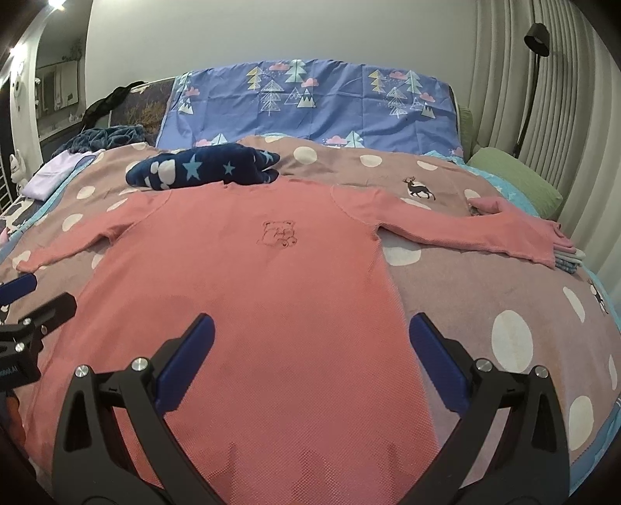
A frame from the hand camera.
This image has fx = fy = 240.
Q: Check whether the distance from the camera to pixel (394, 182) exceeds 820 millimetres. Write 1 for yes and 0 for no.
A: 0
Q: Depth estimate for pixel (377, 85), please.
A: 937 millimetres
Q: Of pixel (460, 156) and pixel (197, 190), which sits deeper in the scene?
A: pixel (460, 156)
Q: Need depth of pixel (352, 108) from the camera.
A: 961 millimetres
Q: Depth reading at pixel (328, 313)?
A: 209 millimetres
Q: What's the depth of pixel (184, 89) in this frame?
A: 899 millimetres
